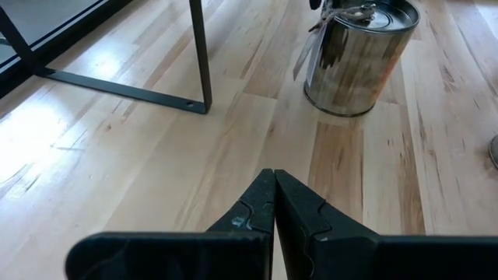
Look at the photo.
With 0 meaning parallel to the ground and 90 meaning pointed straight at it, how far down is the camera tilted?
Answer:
roughly 51°
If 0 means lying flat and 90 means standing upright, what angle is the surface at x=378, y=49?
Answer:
roughly 90°
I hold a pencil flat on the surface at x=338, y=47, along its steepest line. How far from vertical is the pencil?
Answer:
roughly 1°
